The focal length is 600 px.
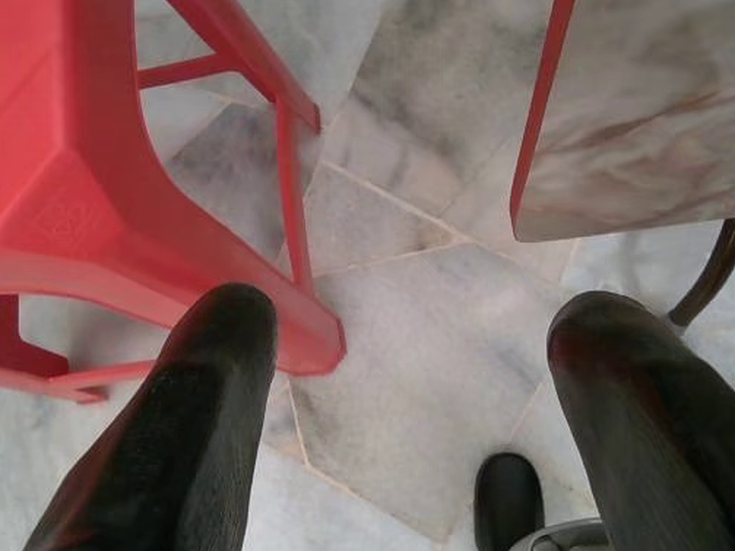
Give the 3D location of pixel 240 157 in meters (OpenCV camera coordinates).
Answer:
(-0.155, -0.144, 0.730)

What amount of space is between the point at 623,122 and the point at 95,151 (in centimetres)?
23.8

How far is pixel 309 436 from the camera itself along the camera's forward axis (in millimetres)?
652

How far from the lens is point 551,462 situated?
0.611 m

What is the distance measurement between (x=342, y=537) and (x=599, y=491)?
1.953 ft

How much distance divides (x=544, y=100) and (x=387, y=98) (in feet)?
1.651

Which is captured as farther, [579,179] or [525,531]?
[525,531]

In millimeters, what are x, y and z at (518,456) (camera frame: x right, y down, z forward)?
(156, 189, 606)

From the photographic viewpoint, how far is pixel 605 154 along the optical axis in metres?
0.290

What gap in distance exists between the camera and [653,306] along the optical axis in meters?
0.631

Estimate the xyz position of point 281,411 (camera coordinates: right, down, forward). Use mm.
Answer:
(-97, 154, 662)

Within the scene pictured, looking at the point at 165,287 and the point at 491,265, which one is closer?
the point at 165,287

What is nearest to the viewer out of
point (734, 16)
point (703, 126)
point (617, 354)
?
point (617, 354)

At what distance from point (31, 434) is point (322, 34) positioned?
60.2 centimetres

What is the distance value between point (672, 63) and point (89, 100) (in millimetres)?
249

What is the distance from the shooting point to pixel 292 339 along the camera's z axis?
1.752 ft

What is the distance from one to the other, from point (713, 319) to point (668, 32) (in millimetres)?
516

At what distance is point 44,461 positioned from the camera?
0.686 meters

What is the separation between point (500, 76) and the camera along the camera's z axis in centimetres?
70.5

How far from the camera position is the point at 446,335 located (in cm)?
65.4

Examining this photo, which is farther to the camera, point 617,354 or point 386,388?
point 386,388

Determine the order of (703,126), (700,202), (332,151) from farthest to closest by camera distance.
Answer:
(332,151), (700,202), (703,126)

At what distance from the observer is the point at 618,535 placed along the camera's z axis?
3.15 inches
